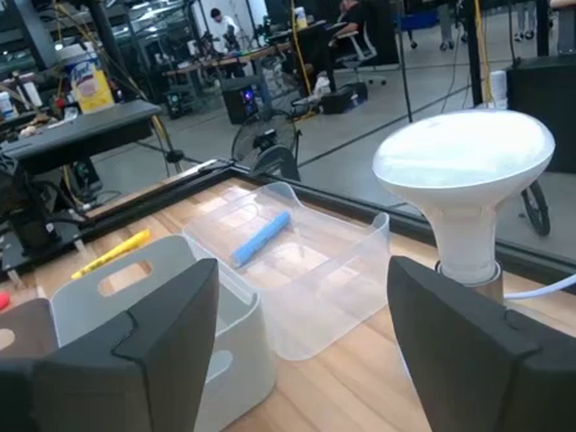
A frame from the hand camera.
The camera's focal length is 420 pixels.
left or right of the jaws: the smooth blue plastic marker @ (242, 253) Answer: Confirmed: left.
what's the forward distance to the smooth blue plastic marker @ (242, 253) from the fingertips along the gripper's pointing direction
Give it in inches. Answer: Looks like 14.5 in.
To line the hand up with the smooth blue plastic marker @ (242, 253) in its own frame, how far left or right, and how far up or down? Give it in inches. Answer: Move 1.8 in to the left and 7.3 in down.
